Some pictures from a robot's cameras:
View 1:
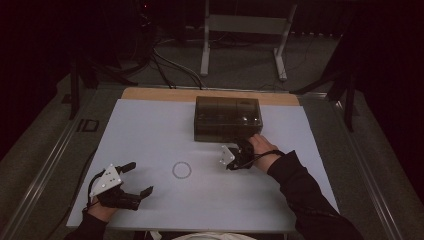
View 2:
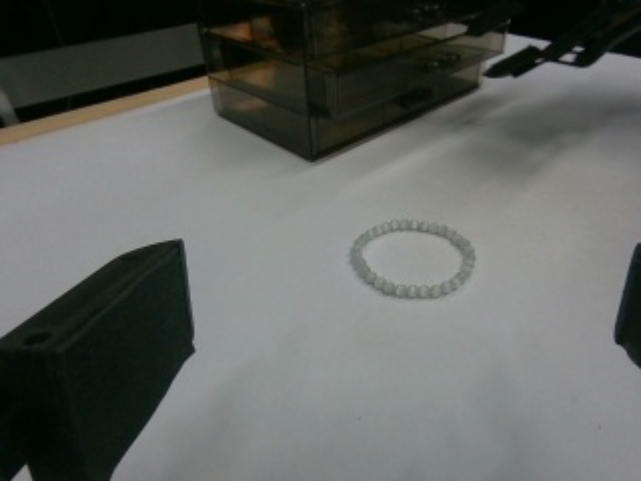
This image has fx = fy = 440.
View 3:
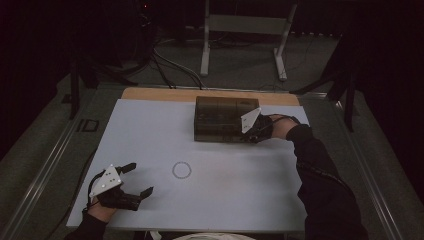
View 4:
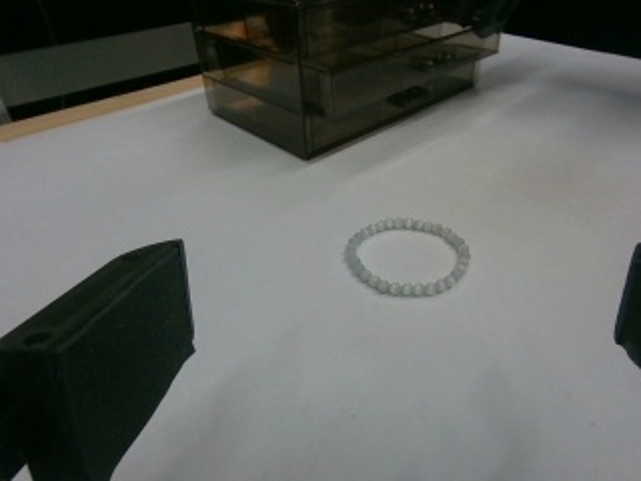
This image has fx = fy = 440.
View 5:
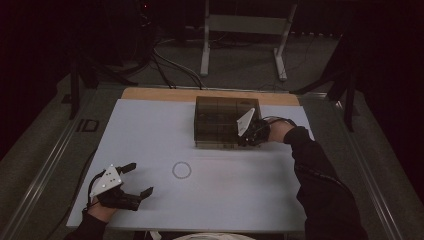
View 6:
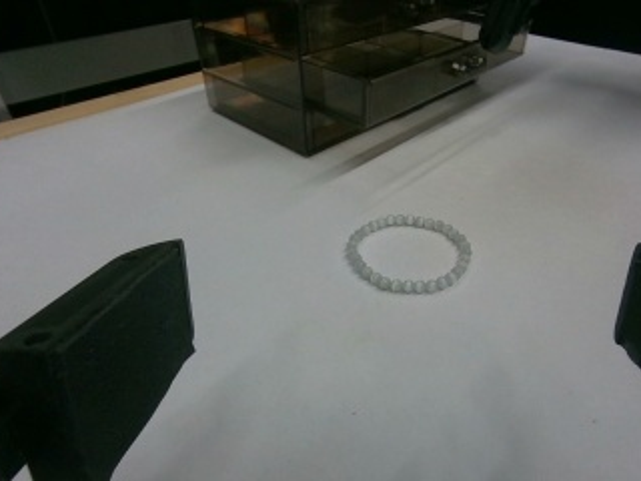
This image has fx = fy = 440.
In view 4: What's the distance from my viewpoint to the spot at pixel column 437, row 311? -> From the lens, the spot at pixel column 437, row 311 is about 20 centimetres away.
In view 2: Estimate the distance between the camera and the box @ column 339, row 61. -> From the lens, the box @ column 339, row 61 is about 30 centimetres away.
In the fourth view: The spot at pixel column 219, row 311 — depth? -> The depth of the spot at pixel column 219, row 311 is 21 centimetres.
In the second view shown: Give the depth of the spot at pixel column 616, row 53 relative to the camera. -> The camera sees the spot at pixel column 616, row 53 at a depth of 56 centimetres.
